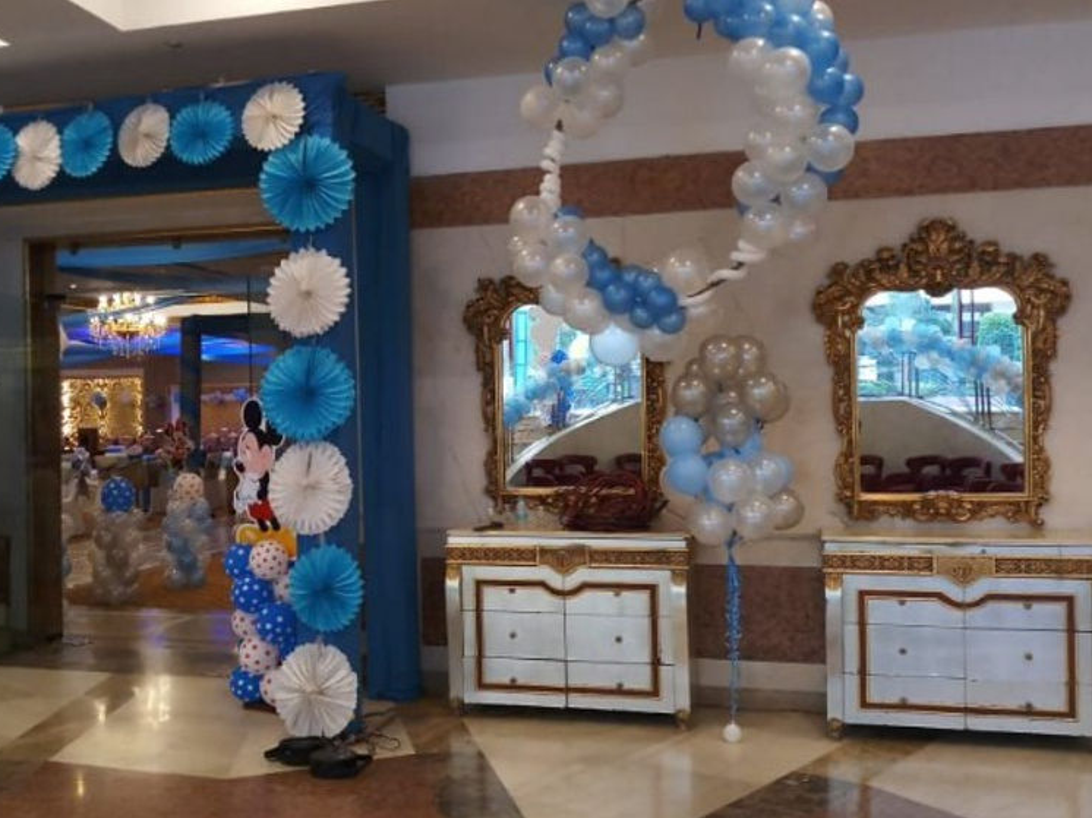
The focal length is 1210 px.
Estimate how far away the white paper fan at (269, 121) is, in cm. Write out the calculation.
Opposite edges: (273, 82), (273, 151)
Real span ≈ 29.3 cm
Span in the image = 151 − 82 = 69 px
Depth = focal length × real span ÷ span in the image = 1210 × 29.3 ÷ 69 = 513.8 cm
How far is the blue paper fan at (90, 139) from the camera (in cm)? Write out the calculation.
Opposite edges: (87, 109), (87, 177)
Real span ≈ 31.2 cm
Span in the image = 177 − 109 = 68 px
Depth = focal length × real span ÷ span in the image = 1210 × 31.2 ÷ 68 = 555.2 cm
